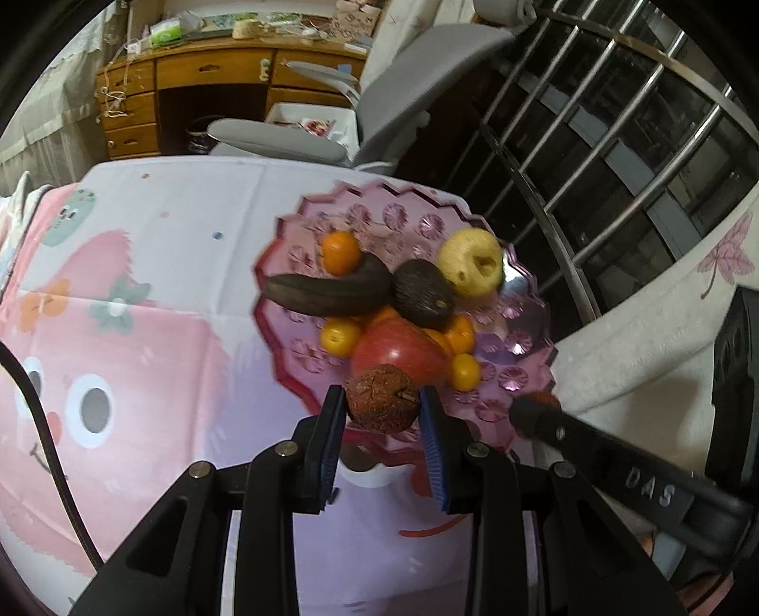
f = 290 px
**Question:** I need the width of the brown wrinkled round fruit at <383, 398>. No need to be exact. Don't use digits.
**Answer:** twenty-seven millimetres

**Question:** Estimate depth: the brown wrinkled round fruit at <383, 398>. No need to be exact. Don't use digits.
**Answer:** one hundred seven millimetres

